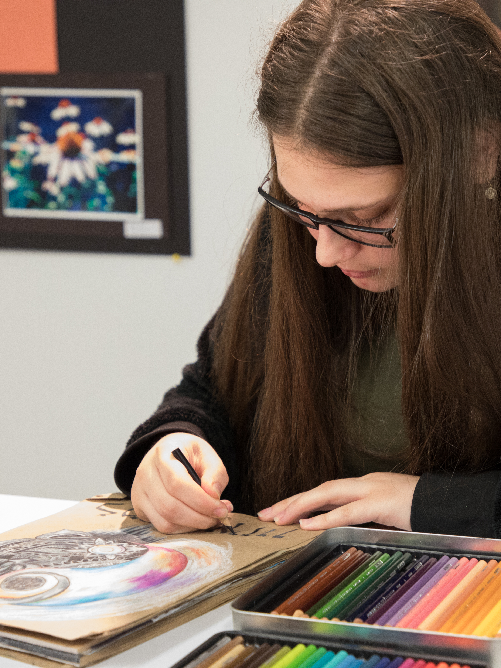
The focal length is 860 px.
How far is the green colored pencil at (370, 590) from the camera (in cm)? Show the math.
Opposite edges: (409, 553), (343, 621)
Physical span across the view ~ 8.0 cm
Apparent span = sqrt((409 - 343)**2 + (621 - 553)**2) = 95 px
Depth = focal length * physical span / apparent span = 860 * 8.0 / 95 = 72.4 cm
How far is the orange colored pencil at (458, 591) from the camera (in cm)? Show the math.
Opposite edges: (493, 559), (426, 630)
Physical span across the view ~ 7.8 cm
Apparent span = sqrt((493 - 426)**2 + (630 - 559)**2) = 98 px
Depth = focal length * physical span / apparent span = 860 * 7.8 / 98 = 68.4 cm
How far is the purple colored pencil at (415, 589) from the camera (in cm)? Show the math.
Opposite edges: (384, 625), (452, 558)
Physical span across the view ~ 7.8 cm
Apparent span = sqrt((452 - 384)**2 + (625 - 558)**2) = 95 px
Depth = focal length * physical span / apparent span = 860 * 7.8 / 95 = 70.6 cm
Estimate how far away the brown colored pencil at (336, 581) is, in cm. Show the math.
Opposite edges: (292, 614), (365, 553)
Physical span across the view ~ 8.0 cm
Apparent span = sqrt((365 - 292)**2 + (614 - 553)**2) = 95 px
Depth = focal length * physical span / apparent span = 860 * 8.0 / 95 = 72.4 cm
